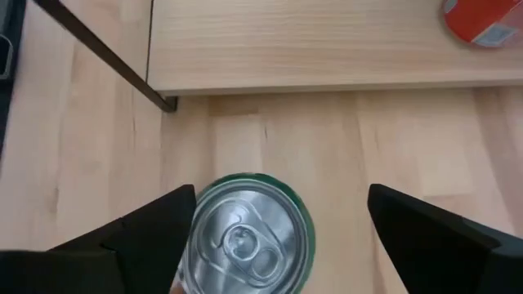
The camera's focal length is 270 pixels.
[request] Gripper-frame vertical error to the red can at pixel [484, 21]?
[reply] Up by 7.5 cm.
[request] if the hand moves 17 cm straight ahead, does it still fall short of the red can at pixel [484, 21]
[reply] No.
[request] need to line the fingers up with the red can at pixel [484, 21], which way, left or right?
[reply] right
